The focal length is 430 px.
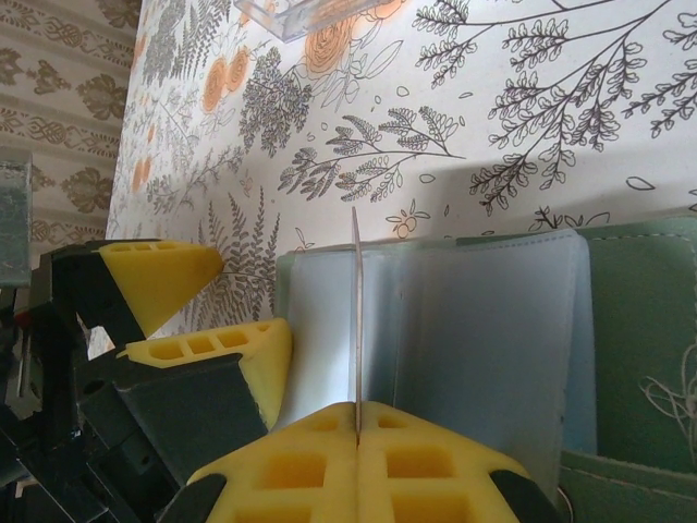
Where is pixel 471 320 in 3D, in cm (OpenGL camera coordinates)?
(3.1, -1.5, -11.0)

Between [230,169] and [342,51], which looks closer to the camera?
[342,51]

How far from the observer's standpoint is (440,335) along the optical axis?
11.8 centimetres

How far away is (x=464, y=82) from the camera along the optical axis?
13.0 centimetres

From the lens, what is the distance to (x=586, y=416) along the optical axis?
90 mm

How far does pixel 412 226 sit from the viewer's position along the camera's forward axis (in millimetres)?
140

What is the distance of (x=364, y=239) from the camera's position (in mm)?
158

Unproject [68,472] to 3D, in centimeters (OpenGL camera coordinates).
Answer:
(-9.6, -7.1, -14.2)

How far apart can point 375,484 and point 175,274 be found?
8.22 inches

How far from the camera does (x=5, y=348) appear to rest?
152 mm

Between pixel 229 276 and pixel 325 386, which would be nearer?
pixel 325 386

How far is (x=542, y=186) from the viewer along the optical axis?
10.7 centimetres

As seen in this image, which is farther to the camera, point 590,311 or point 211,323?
point 211,323

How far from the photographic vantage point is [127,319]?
0.765 ft

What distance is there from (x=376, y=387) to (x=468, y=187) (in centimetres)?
6.8

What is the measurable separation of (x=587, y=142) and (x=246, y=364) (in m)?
0.119

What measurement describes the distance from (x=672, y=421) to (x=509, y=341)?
0.108ft
